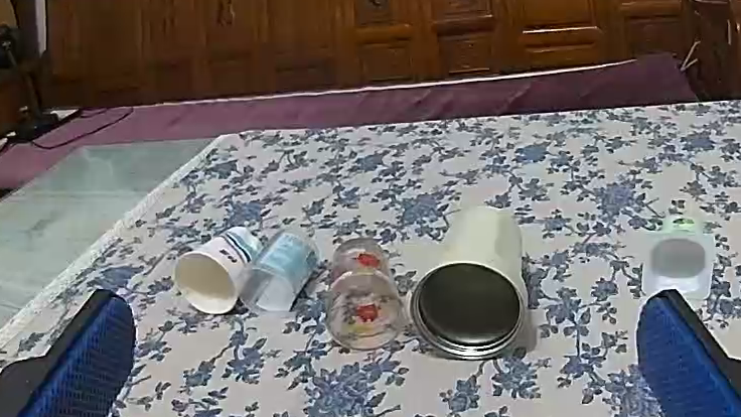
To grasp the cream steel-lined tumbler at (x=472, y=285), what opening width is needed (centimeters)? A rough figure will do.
9 centimeters
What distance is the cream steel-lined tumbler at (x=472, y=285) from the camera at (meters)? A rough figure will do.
0.48 meters
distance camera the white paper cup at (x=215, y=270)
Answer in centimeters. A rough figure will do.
58 centimeters
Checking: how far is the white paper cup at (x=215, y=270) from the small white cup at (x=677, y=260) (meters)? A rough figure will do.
0.43 meters
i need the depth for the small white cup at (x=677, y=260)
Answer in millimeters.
481 millimeters
